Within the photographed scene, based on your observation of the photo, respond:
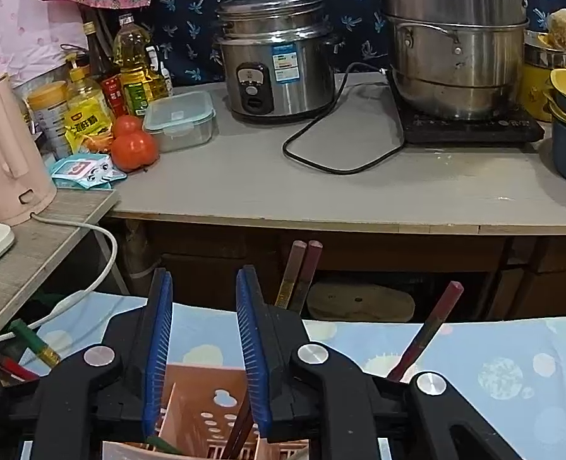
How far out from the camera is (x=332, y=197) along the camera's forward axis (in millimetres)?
574

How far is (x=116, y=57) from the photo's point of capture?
0.79m

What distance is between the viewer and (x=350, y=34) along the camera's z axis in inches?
36.40

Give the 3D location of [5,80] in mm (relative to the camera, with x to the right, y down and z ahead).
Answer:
(-412, -221, 446)

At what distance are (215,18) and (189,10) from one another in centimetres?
8.0

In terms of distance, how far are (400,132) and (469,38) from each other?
24.0 cm

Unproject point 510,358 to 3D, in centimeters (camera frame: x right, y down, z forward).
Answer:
(24.8, 14.1, 35.1)

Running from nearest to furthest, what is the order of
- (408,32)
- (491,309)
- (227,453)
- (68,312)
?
(227,453) < (68,312) < (408,32) < (491,309)

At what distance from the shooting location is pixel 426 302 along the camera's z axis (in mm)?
1002

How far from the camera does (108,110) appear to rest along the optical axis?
80.4cm

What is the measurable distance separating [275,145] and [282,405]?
0.69 metres

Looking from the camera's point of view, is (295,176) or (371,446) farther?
(295,176)

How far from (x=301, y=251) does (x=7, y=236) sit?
1.653ft

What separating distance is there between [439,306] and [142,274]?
0.77 m

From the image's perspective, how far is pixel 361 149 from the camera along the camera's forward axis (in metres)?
0.68

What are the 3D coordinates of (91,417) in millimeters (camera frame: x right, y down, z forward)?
(-34, 37, 62)

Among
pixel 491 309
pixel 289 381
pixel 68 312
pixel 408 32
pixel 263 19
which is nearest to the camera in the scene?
pixel 289 381

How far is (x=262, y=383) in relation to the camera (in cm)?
7.6

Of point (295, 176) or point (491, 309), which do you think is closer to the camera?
point (295, 176)

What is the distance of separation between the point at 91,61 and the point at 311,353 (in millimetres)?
992

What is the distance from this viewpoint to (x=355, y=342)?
408mm

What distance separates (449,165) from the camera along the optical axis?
608mm

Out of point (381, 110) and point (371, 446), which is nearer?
point (371, 446)
